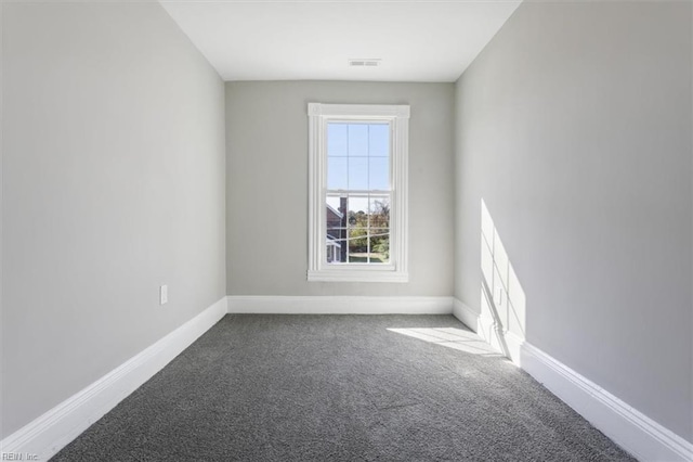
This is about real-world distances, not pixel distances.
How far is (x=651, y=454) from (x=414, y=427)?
0.92 metres

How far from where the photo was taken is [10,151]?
1330 millimetres

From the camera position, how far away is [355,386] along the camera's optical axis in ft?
6.99

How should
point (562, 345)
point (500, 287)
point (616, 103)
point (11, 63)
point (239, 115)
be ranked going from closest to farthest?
point (11, 63)
point (616, 103)
point (562, 345)
point (500, 287)
point (239, 115)

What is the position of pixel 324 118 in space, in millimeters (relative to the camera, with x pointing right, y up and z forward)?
(-234, 1183, 3838)

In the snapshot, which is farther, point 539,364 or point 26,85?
point 539,364

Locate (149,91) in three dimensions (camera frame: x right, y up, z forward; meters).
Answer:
(-1.24, 0.88, 2.30)

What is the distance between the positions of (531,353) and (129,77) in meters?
2.92

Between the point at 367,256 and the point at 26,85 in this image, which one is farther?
the point at 367,256

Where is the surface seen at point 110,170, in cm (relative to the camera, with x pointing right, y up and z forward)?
(-124, 32, 191)

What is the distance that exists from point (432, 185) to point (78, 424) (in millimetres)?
3341

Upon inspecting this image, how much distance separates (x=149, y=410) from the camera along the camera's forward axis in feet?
6.07

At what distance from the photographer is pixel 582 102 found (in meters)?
1.86

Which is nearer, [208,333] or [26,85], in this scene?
[26,85]

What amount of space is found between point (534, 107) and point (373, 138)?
1859 millimetres

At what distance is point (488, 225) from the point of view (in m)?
2.94

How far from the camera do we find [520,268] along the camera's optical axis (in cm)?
244

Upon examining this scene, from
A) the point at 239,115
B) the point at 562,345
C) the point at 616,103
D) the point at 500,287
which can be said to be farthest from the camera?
the point at 239,115

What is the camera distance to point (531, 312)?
7.59 feet

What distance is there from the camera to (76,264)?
5.45 feet

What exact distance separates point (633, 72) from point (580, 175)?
1.66 feet

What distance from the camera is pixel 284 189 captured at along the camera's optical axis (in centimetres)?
381

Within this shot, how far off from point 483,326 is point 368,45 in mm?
2541
